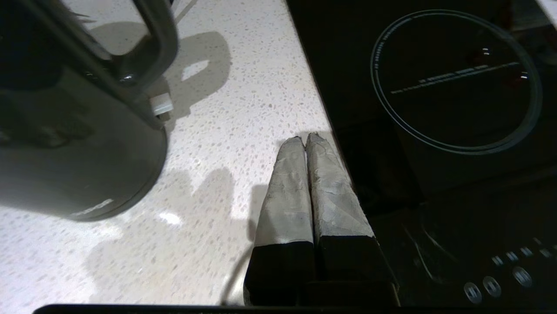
(1) the depth at the spot at pixel (x=77, y=299)?
Solution: approximately 24.2 cm
(2) Range to the kettle at (x=74, y=144)?
Solution: approximately 17.2 cm
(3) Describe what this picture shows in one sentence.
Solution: A gripper with two grey-tipped fingers points down at a white speckled counter, with a dark kettle-like container with a handle on the left and a black cooktop on the right.
(4) What's the range from the camera to the spot at pixel (x=60, y=100)?
Solution: approximately 15.2 cm
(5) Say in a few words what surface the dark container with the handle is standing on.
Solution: On the white speckled counter
(6) the depth at the counter at (x=226, y=131)?
Solution: approximately 29.0 cm
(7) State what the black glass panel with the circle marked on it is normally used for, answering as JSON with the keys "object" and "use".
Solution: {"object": "cooktop", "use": "heating pots and pans to cook food"}
